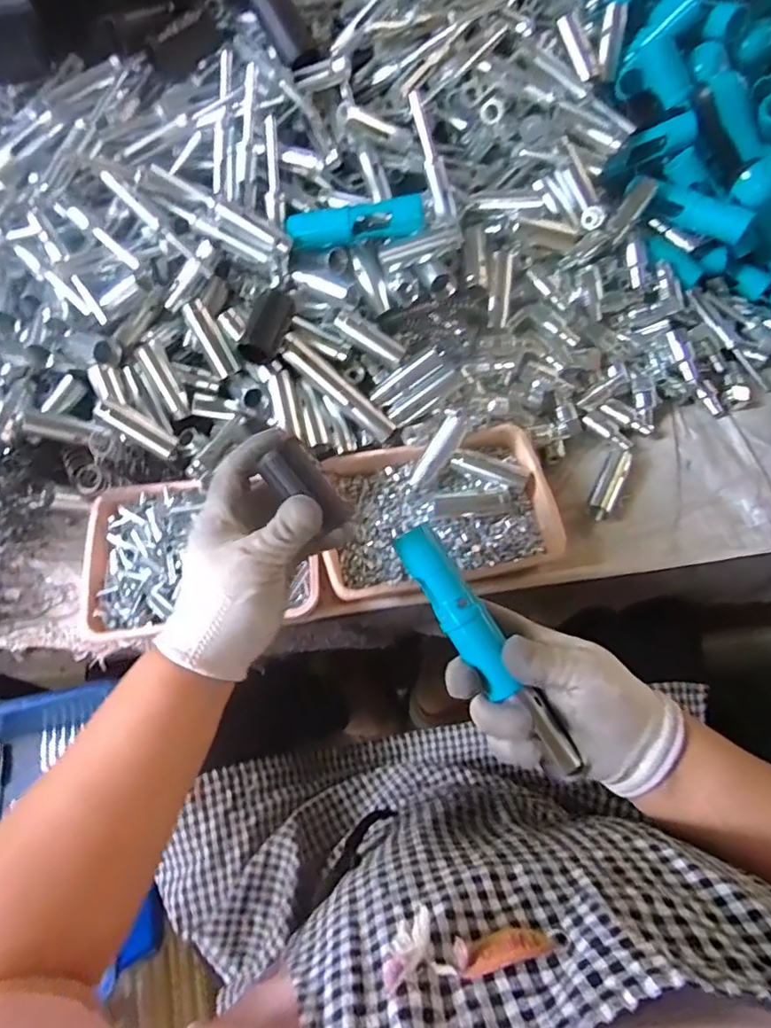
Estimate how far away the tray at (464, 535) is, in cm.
52.3
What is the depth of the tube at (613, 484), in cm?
54.7
